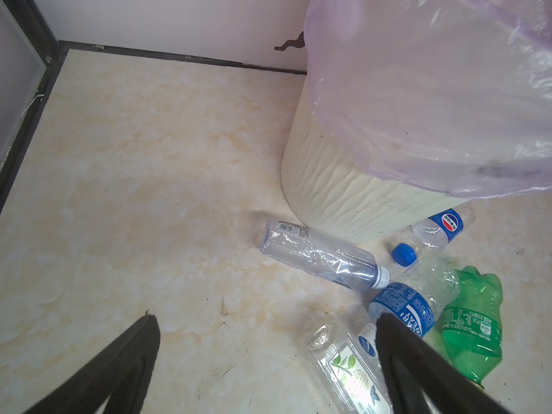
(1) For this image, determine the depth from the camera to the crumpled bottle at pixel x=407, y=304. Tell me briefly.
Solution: Somewhere near 11.9 inches.
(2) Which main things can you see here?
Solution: Plastic bottles, a lined bin, a tiled floor, a wall and dark gripper fingers.
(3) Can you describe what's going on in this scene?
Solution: Several empty-looking plastic bottles, mostly clear with one green, are lying on a beige marbled floor beside a cream bin. The bin is lined with a translucent purplish bag, and a pale wall with dark trim runs behind it. Two dark gripper fingers reach in from the bottom of the view.
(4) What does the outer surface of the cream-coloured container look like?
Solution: It has a ridged, wavy texture that looks a bit like wood grain or bark.
